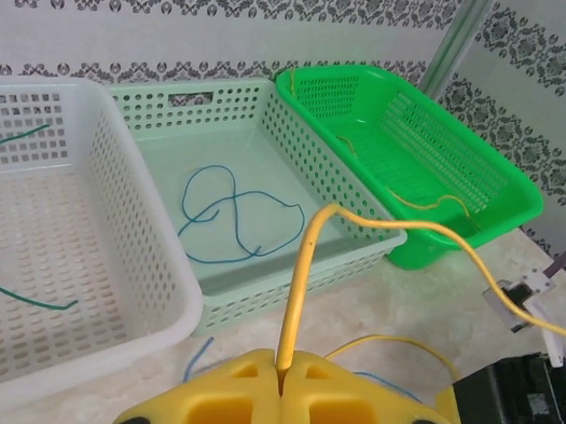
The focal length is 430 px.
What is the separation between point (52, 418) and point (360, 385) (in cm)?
34.8

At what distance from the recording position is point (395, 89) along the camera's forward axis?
73.9 centimetres

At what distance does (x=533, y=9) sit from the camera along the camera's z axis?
68.8 cm

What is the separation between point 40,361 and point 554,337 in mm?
420

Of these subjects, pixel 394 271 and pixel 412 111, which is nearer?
pixel 394 271

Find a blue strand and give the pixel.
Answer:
(239, 216)

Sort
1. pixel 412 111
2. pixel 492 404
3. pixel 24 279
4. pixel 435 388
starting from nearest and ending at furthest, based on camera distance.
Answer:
pixel 492 404
pixel 24 279
pixel 435 388
pixel 412 111

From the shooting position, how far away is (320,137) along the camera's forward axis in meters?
0.559

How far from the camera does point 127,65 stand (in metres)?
0.534

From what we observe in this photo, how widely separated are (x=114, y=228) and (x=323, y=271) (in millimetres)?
219

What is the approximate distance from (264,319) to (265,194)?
0.191 metres

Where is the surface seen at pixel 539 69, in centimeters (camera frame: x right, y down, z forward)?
(42.0, -23.3, 69.6)

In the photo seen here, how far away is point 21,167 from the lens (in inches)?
19.17

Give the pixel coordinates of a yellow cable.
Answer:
(301,282)

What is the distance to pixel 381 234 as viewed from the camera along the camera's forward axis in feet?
1.641

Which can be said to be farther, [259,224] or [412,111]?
[412,111]

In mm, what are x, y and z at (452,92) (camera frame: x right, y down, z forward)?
(332, -235, 837)

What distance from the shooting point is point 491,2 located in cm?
73.6

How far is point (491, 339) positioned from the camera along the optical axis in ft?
1.666
